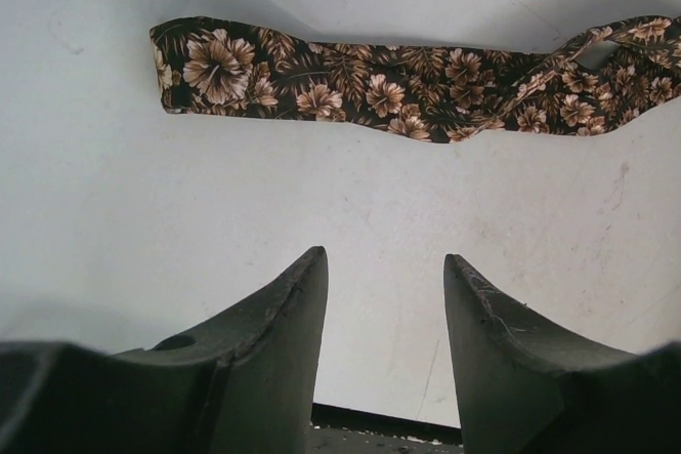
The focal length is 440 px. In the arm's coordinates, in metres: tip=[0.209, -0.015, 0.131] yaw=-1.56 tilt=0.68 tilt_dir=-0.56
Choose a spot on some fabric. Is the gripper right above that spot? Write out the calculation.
Fabric: at (432, 94)
Spot straight below the gripper: (299, 176)
Offset right in the picture ≈ 0.080 m
Offset up in the picture ≈ 0.044 m
Picture right, in the arm's axes = (cos(yaw), sin(yaw)) = (cos(-1.56), sin(-1.56)) = (0.011, -1.000)
Picture up, in the arm's axes = (-sin(yaw), cos(yaw)) = (1.000, 0.011)
Move = offset right × picture right + offset up × picture up = 0.080 × (0.011, -1.000) + 0.044 × (1.000, 0.011) = (0.045, -0.080) m
New position = tip + move = (0.209, -0.015) + (0.045, -0.080) = (0.254, -0.095) m
Distance to move = √(0.045² + (-0.080)²) = 0.092 m
Lined up (within 0.02 m)? 0.092 ≥ 0.02, so no
